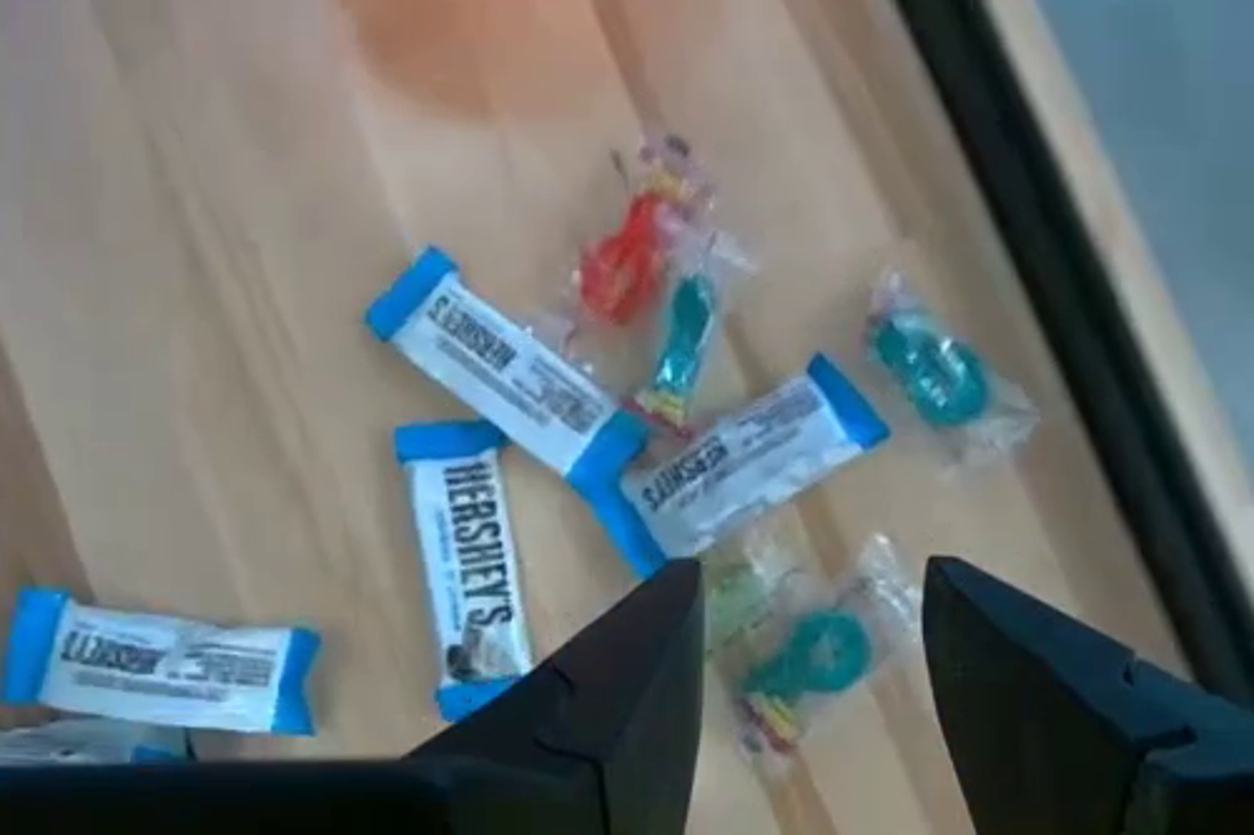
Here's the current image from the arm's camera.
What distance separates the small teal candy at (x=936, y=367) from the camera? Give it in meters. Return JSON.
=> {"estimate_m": 0.258}
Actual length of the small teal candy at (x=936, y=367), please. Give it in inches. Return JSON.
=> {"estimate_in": 1.6}
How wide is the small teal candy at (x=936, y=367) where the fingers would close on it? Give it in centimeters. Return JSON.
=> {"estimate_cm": 2.3}
